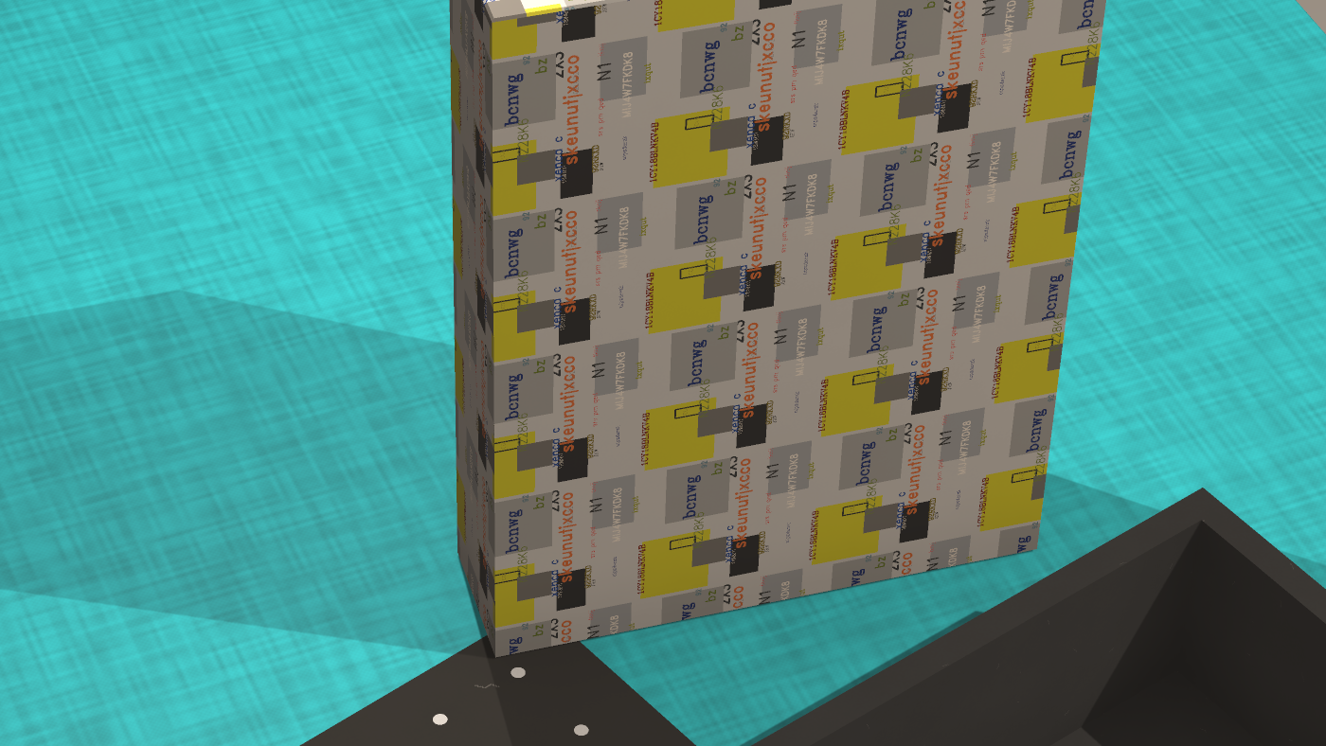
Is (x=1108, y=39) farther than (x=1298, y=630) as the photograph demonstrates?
Yes

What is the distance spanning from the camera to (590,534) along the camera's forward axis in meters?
1.333

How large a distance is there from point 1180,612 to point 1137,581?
0.037 meters

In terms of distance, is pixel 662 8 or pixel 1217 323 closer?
pixel 662 8

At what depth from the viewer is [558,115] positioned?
120.5cm

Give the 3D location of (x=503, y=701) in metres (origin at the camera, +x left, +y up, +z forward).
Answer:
(0.053, -0.110, 1.346)

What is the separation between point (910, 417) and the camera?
134.0 centimetres

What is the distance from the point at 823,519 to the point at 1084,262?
20.8cm

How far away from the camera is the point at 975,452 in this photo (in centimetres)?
136.0

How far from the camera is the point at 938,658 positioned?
1264mm

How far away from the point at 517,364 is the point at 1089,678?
0.719 ft

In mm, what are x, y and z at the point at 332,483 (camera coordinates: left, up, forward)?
(116, -39, 1420)

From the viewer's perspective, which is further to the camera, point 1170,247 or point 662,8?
point 1170,247

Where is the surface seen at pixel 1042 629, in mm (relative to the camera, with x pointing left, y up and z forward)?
(-121, -82, 1286)

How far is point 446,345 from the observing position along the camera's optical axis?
147.4cm

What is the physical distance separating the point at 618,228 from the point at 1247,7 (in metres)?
0.474

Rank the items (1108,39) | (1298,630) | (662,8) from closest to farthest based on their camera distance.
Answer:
(662,8) → (1298,630) → (1108,39)

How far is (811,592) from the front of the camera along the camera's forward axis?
4.541ft

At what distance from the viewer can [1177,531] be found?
51.46 inches

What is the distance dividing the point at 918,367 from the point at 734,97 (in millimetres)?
146

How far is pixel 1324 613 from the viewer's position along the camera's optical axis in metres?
1.282

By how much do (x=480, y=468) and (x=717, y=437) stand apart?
0.078 meters

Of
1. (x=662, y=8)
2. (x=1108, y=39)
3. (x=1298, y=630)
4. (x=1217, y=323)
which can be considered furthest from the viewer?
(x=1108, y=39)
